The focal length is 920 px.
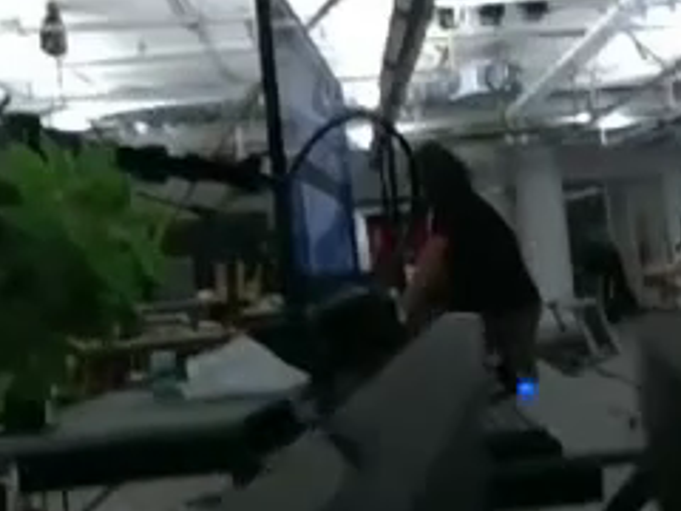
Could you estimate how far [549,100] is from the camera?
4.898 meters

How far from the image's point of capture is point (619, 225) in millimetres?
4776

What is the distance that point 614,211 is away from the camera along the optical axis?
15.671ft

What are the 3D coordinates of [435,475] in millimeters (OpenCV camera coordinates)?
(7, 17, 71)

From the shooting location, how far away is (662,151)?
4733 millimetres

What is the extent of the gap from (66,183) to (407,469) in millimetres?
664

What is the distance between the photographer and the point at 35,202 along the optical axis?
67.7 centimetres

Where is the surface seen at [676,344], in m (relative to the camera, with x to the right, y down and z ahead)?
(0.035, 0.009, 0.092)

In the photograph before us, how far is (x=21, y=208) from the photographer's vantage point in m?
0.672

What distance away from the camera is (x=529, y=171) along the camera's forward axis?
4.893 metres

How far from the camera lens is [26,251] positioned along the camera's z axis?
2.201 ft

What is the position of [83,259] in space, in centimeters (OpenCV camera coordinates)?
(-17.7, 0.2, 68.1)

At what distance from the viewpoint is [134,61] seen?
5.021 metres
